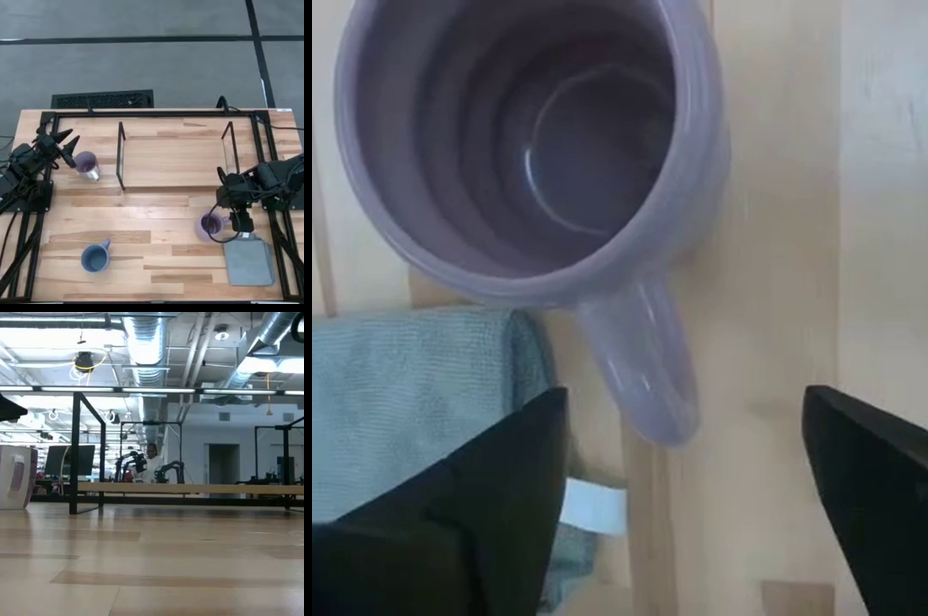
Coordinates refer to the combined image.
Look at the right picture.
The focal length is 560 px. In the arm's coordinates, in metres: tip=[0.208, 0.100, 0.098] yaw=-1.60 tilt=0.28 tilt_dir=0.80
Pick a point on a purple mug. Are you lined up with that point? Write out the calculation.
Purple mug: at (533, 144)
Spot straight below the gripper: (719, 310)
Gap right in the picture ≈ -0.070 m
Gap up in the picture ≈ 0.062 m
Picture right, in the arm's axes = (cos(yaw), sin(yaw)) = (cos(-1.60), sin(-1.60)) = (-0.029, -1.000)
Picture up, in the arm's axes = (-sin(yaw), cos(yaw)) = (1.000, -0.029)
Move = gap right · picture right + gap up · picture up = -0.070 · (-0.029, -1.000) + 0.062 · (1.000, -0.029) = (0.064, 0.068) m
Target = tip + move = (0.208, 0.100) + (0.064, 0.068) = (0.272, 0.168) m
Length of the move = √(0.064² + 0.068²) = 0.093 m
Lined up (within 0.02 m)? 0.093 ≥ 0.02, so no
